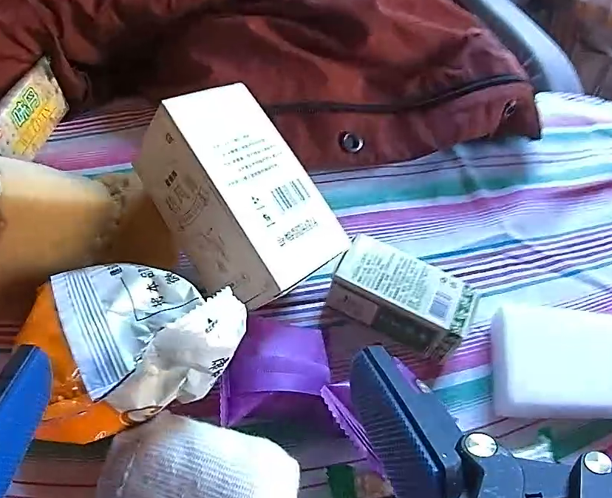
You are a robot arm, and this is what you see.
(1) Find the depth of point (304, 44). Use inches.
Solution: 11 in.
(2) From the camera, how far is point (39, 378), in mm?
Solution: 92 mm.
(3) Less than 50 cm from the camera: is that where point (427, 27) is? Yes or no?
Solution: Yes.
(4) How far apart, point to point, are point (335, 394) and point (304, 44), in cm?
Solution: 23 cm.
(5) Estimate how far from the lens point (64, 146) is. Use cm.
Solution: 30 cm.
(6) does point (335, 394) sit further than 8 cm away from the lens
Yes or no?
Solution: Yes.
